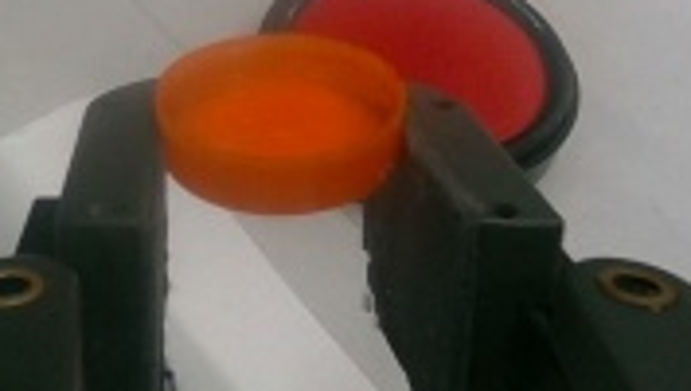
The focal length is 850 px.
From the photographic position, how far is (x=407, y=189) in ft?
0.289

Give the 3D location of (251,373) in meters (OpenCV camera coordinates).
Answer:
(-0.017, 0.030, 0.150)

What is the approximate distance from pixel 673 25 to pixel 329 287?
0.396ft

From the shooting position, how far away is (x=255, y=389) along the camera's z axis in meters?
0.148

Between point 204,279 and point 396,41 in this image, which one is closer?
point 204,279

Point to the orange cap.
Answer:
(283, 119)

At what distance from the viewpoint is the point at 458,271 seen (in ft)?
0.252

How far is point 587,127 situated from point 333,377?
86mm

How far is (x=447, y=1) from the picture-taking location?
200 millimetres

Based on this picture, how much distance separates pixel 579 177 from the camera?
7.46 inches

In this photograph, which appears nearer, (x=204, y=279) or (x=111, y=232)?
(x=111, y=232)

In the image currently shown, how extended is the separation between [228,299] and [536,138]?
69mm

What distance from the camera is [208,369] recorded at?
14.9 centimetres

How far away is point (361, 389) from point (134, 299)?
8.7 centimetres

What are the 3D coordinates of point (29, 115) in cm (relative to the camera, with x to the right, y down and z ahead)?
(-6.9, -1.7, 17.6)

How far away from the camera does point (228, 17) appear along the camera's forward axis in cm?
20.4

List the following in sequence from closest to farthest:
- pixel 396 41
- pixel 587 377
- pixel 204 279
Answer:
pixel 587 377 → pixel 204 279 → pixel 396 41

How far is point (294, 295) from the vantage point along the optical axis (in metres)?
0.160
